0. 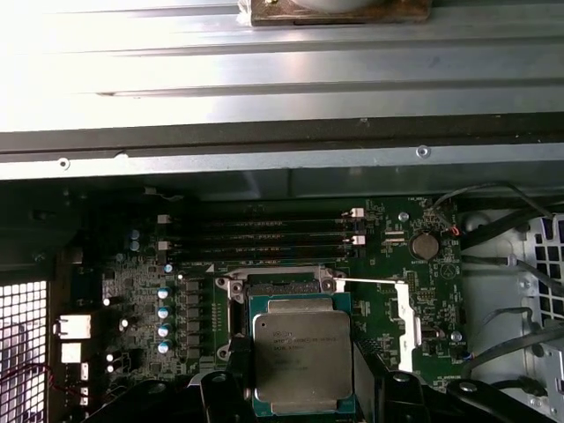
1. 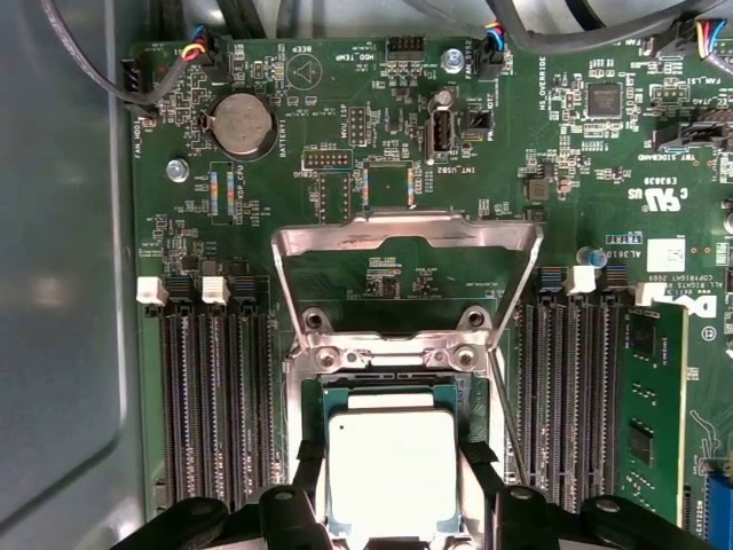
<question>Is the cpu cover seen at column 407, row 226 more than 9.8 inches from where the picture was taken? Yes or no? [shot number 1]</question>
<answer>no</answer>
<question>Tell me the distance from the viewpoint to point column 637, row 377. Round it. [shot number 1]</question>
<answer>roughly 6 inches</answer>
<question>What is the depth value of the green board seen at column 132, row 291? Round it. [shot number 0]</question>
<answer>roughly 11 inches</answer>
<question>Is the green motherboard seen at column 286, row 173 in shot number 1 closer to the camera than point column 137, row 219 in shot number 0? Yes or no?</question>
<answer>yes</answer>
